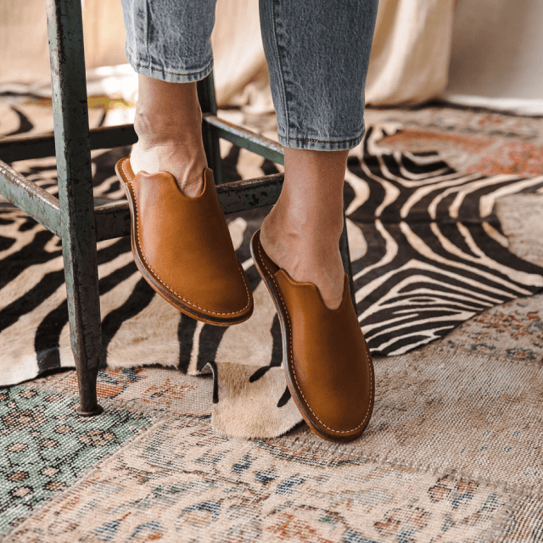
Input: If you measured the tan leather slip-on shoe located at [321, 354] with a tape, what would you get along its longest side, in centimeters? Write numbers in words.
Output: Twenty-four centimetres.
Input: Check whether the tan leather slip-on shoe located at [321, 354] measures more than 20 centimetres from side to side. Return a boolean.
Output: False
